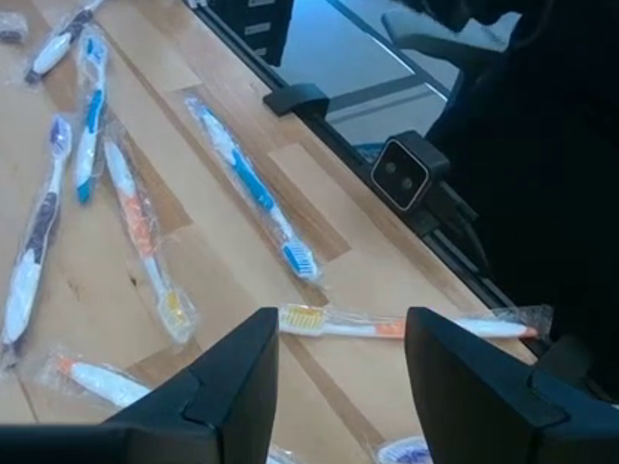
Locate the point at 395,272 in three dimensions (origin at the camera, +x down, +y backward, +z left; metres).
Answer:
(0.029, -0.347, -0.062)

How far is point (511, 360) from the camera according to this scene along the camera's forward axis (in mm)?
78

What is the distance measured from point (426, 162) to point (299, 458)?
21.5 centimetres

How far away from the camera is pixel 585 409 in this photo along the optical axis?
0.062 m

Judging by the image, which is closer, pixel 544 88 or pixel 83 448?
pixel 83 448

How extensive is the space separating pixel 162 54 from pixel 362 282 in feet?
0.965

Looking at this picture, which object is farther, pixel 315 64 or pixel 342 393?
pixel 315 64

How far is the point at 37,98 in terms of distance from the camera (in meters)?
0.381

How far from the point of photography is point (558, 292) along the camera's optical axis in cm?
34.5

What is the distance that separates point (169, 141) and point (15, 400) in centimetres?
21.6

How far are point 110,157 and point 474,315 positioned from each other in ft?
0.931

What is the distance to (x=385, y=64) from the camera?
2.200 metres

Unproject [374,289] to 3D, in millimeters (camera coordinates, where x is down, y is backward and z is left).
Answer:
(40, -332, -45)

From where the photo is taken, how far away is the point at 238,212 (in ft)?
1.149

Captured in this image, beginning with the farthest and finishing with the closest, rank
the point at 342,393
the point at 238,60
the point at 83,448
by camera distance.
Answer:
1. the point at 238,60
2. the point at 342,393
3. the point at 83,448

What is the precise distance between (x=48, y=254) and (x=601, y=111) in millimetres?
370

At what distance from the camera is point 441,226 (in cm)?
37.3

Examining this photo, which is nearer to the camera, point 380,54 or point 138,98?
point 138,98

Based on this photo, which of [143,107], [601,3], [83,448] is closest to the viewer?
[83,448]

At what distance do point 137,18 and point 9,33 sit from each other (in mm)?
117

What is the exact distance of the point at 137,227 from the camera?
31.7cm

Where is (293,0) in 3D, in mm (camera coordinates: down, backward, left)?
(-346, -725, 25)

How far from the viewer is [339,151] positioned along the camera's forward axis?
0.418 m
